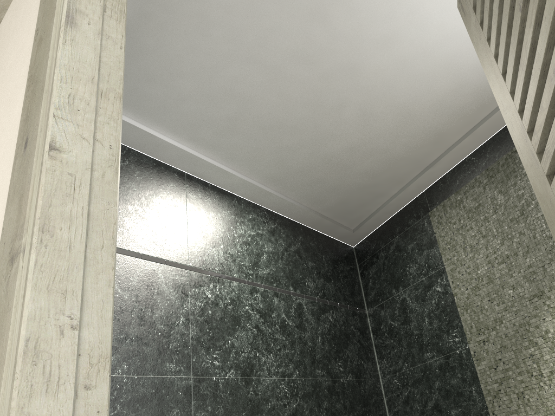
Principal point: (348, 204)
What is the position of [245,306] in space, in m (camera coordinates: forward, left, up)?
(2.81, 0.61, -0.60)

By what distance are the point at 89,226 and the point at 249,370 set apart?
192 centimetres

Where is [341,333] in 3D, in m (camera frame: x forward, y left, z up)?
(3.59, 0.05, -0.98)

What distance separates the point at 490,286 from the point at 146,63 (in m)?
2.29

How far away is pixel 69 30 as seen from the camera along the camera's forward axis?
106cm

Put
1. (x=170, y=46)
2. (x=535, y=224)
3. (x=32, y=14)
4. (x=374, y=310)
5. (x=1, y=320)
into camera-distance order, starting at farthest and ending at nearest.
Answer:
1. (x=374, y=310)
2. (x=535, y=224)
3. (x=170, y=46)
4. (x=32, y=14)
5. (x=1, y=320)

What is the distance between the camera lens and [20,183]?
0.93 meters

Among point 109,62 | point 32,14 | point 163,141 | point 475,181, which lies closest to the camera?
point 109,62

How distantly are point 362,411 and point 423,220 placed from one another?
1458 millimetres

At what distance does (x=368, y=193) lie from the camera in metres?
3.55

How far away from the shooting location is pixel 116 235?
3.13 feet

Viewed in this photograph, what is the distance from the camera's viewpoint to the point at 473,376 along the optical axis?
302 cm

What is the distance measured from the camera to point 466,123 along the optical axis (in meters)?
2.96

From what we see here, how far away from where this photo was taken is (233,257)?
2884 millimetres

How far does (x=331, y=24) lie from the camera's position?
208 centimetres

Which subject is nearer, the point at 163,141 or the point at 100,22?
the point at 100,22

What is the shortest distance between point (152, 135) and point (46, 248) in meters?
1.78

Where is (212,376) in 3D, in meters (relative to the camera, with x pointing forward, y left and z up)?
(2.39, 0.69, -0.87)

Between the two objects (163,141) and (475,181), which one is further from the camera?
(475,181)

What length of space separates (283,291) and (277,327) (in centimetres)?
28

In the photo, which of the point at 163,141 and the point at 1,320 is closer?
the point at 1,320

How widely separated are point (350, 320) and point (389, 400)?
2.23 ft

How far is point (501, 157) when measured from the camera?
119 inches
